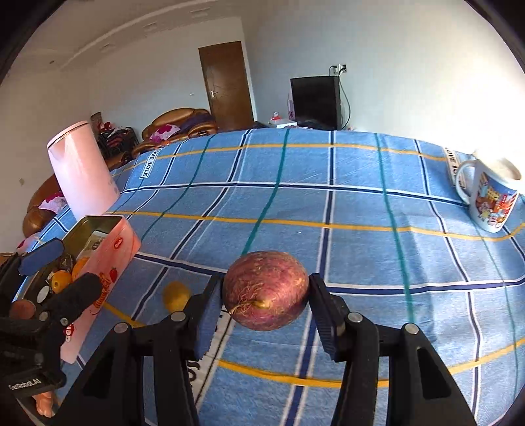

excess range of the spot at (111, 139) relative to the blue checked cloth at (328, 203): 246.3 centimeters
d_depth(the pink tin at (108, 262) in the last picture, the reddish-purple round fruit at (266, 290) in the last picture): 8.8 centimeters
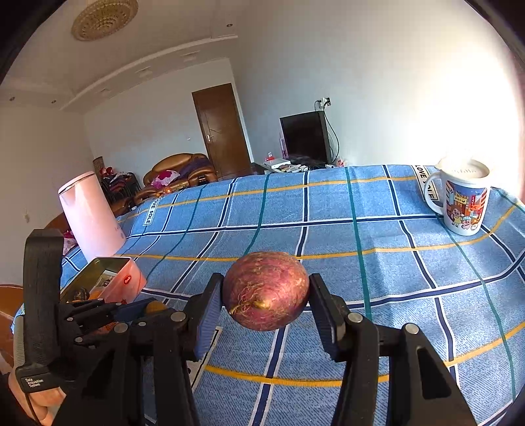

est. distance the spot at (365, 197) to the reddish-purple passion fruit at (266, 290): 28.0 centimeters
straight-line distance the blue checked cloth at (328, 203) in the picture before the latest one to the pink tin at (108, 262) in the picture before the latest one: 27.6 centimeters
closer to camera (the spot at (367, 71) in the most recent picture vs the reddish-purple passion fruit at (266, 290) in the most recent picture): The reddish-purple passion fruit at (266, 290) in the most recent picture
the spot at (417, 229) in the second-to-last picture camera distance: 18.0 centimeters
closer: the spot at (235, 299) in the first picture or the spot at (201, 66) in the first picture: The spot at (235, 299) in the first picture
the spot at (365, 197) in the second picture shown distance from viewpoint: 30.3 centimeters
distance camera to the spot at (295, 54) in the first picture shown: 162.6 centimeters
